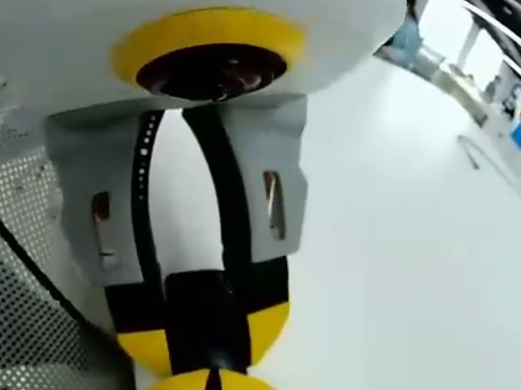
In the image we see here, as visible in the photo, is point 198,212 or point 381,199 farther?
point 381,199

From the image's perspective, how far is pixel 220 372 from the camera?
8.8 centimetres

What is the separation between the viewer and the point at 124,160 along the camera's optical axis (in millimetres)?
69

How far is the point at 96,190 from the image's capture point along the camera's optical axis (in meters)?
0.067

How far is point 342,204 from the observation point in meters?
0.222

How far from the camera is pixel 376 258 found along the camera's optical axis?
19.6 centimetres

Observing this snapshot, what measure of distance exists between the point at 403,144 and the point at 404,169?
66 millimetres

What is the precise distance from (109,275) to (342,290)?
15.0 cm

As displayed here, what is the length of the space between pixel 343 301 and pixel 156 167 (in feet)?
0.563

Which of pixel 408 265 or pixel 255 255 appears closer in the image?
pixel 255 255

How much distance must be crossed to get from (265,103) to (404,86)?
69.8 cm

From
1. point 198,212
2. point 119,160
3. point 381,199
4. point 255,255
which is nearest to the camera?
point 119,160

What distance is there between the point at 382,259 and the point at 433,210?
13.2cm

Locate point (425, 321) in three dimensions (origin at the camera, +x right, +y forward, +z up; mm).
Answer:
(146, 172, -95)

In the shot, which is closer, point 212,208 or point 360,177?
point 212,208

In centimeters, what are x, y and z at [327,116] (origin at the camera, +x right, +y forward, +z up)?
(8.7, 31.7, 10.1)

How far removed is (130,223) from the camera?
74 mm

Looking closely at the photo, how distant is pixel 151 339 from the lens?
8.4 cm

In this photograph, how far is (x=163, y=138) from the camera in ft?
0.722

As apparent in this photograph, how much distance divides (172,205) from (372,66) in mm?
667

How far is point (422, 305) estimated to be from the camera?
7.07 inches

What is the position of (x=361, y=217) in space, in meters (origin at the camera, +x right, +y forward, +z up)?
(0.089, 0.218, -0.017)

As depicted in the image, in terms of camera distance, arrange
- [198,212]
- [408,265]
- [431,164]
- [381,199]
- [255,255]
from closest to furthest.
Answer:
[255,255], [198,212], [408,265], [381,199], [431,164]
